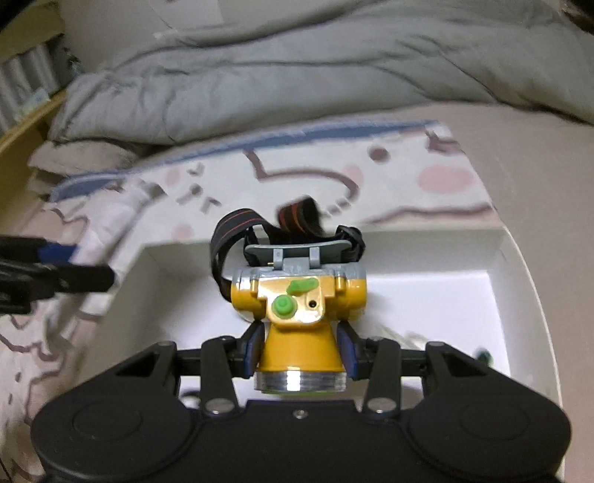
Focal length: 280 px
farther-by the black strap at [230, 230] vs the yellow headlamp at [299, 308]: 1.1 in
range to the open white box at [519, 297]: 5.5 in
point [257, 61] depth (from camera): 19.1 in
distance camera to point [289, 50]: 18.2 in
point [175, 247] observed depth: 9.1 in
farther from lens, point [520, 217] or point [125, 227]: point [125, 227]
